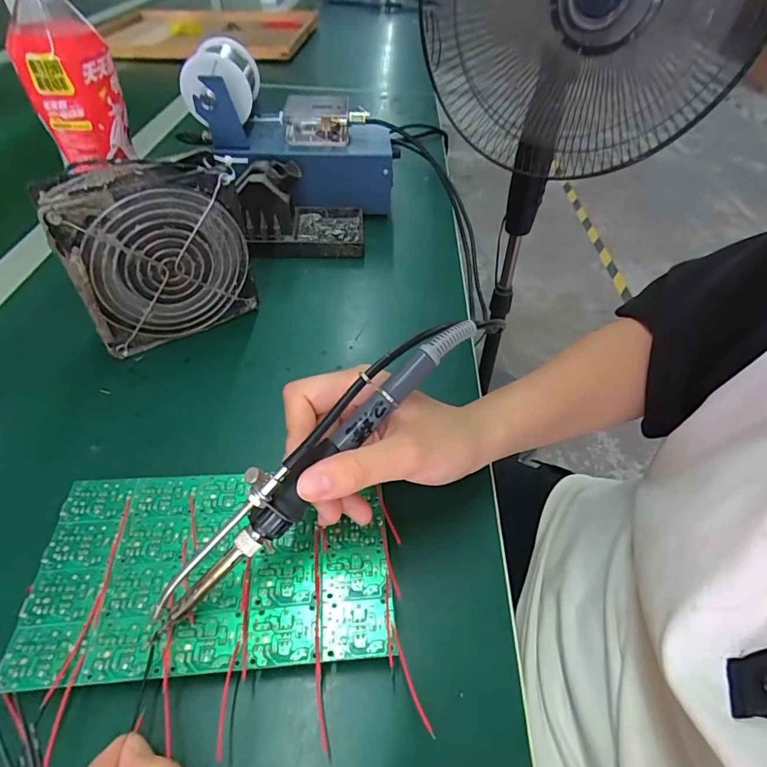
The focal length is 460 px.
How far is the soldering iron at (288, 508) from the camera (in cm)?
22.0
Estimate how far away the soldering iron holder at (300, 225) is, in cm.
45.7
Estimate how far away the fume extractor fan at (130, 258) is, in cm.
34.2
